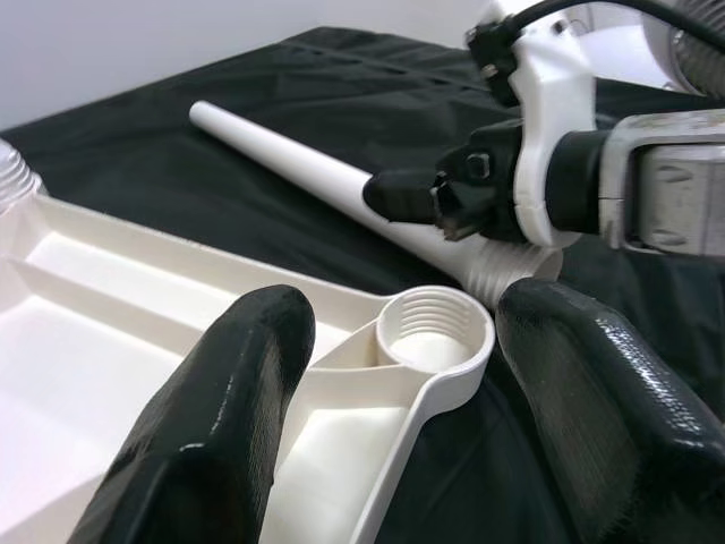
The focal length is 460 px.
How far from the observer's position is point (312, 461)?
7.31 inches

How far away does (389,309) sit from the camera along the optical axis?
22.4 cm

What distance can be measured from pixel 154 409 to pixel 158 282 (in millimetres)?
237

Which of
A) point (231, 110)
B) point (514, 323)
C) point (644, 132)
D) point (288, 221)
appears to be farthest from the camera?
point (231, 110)

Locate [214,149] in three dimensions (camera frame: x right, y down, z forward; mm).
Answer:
(-138, -110, 417)

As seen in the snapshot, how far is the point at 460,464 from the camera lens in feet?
0.634

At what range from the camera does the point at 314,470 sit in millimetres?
182

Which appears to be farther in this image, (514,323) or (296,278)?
(296,278)

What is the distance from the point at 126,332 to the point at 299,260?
0.108 metres

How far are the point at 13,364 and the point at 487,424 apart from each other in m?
0.239

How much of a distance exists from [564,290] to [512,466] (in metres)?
0.136

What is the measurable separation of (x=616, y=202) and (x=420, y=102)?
339 millimetres

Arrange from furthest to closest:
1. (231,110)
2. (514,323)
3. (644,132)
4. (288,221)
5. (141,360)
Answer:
(231,110), (288,221), (141,360), (644,132), (514,323)

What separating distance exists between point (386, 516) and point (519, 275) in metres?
0.127

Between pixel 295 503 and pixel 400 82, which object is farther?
pixel 400 82

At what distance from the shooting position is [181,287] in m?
0.274

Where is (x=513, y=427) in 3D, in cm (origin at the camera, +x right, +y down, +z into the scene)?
(6.5, 7.0, 20.3)

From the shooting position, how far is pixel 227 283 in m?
0.269

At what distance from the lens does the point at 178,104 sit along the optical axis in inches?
19.49

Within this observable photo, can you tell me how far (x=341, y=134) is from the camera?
1.417 ft

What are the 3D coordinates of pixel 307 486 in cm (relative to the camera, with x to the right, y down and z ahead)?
(-2.3, 8.3, 17.7)

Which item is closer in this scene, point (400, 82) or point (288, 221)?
point (288, 221)

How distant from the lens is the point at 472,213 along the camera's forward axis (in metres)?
0.220
